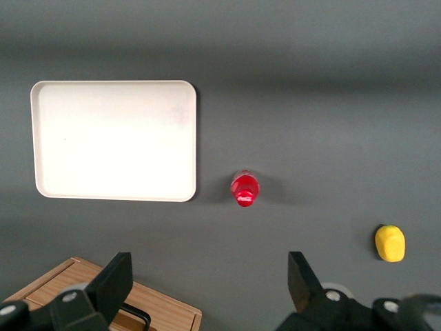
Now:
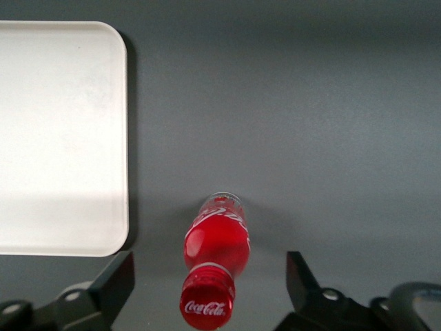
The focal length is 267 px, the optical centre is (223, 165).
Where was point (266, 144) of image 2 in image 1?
[268, 143]
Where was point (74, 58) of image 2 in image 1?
[168, 98]
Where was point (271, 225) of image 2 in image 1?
[270, 186]
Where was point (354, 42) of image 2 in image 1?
[315, 89]
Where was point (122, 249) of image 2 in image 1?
[191, 199]
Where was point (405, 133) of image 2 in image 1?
[342, 137]
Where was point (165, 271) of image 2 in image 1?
[214, 210]
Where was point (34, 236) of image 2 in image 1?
[145, 191]
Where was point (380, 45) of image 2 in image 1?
[329, 90]
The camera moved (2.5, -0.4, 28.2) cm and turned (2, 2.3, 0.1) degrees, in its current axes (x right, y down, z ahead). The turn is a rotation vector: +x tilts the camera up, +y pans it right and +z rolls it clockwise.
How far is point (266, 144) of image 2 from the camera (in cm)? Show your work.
Match in image 1: (268, 143)
Lens distortion: small
Without the rotation = (268, 143) rotated by (-2, -2.3, -0.1) degrees = (257, 152)
Shift in x = 257 - 266 = -9 px, too small to triangulate
Estimated depth ≈ 30.6 cm
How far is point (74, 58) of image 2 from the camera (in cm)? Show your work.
Match in image 1: (168, 98)
Lens distortion: small
Without the rotation = (168, 98) rotated by (-2, -2.3, -0.1) degrees = (157, 107)
Shift in x = 157 - 74 = 83 px
Pixels from centre = 157 - 223 = -66 px
Depth = (focal length · move right - pixels from centre · move ahead) / shift = (267 · 2.5 - (-66) · 28.2) / 83 = (667.5 - (-1861.2)) / 83 = 2528.7 / 83 = 30.5 cm
